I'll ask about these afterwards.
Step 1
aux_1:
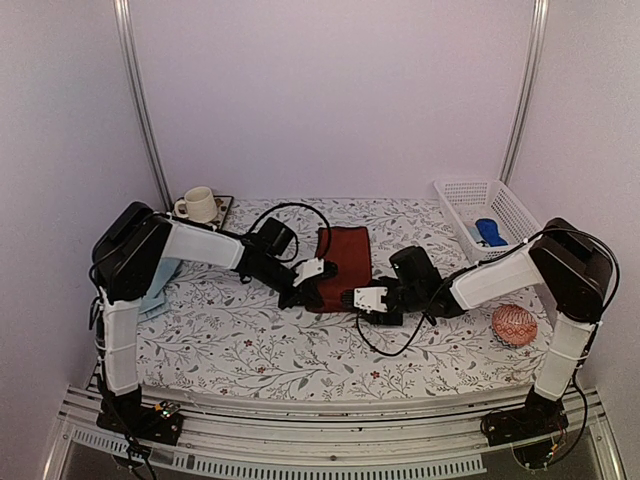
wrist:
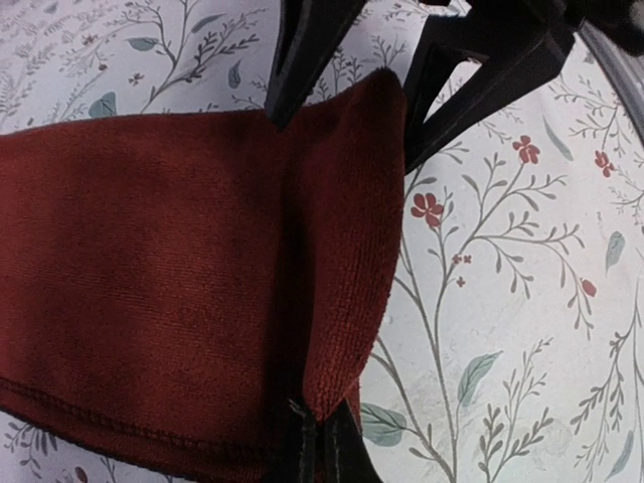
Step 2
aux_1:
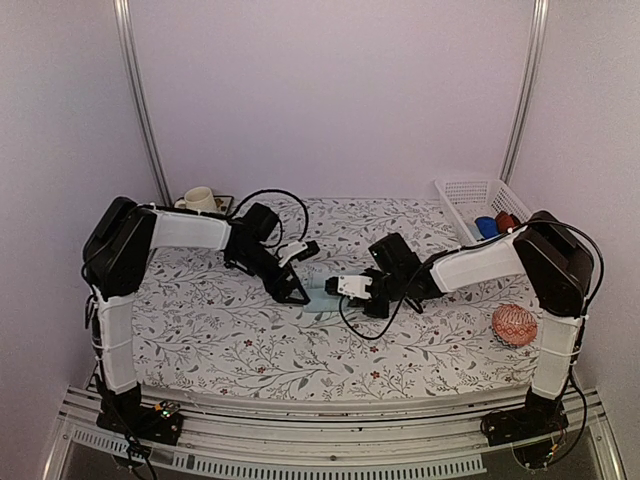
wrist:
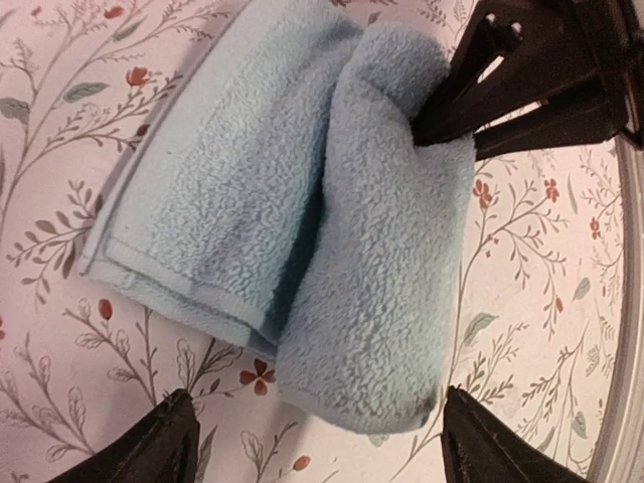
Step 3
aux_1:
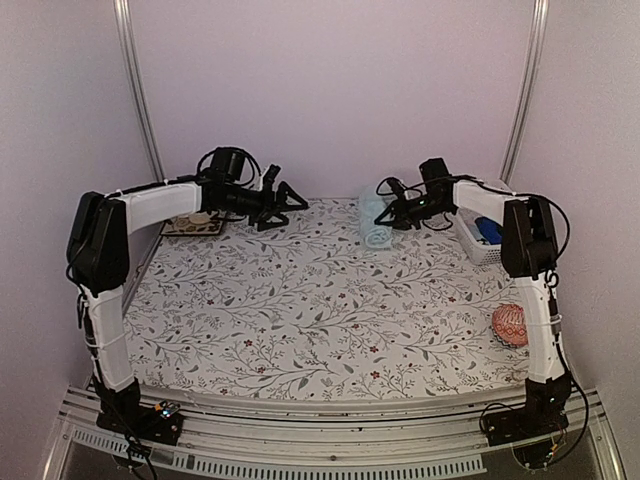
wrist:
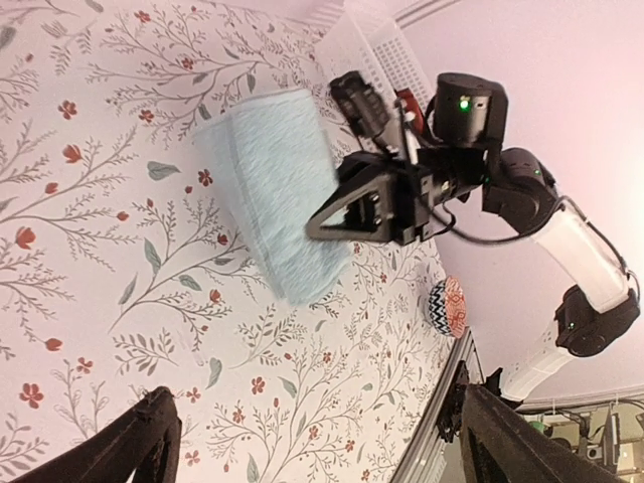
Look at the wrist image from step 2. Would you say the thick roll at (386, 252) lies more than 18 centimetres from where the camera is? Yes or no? no
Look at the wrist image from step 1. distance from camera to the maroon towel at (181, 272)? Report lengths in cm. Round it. approximately 12 centimetres
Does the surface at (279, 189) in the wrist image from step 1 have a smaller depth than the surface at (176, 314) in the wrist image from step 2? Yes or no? no
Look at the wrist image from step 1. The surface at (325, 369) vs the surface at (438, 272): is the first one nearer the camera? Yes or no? yes
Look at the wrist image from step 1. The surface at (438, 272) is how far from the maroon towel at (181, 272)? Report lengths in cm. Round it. approximately 10 centimetres
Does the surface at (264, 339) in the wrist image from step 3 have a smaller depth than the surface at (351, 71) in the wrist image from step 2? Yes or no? no
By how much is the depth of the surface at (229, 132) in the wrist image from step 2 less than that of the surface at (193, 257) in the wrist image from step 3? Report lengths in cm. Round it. 16 centimetres
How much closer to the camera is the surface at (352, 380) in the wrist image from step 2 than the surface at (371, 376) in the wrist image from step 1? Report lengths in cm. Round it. 3 centimetres
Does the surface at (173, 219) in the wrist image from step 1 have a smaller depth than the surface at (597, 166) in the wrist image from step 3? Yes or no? yes
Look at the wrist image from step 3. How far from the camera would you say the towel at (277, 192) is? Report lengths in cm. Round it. approximately 24 centimetres
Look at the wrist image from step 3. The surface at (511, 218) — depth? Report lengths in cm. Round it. approximately 29 centimetres
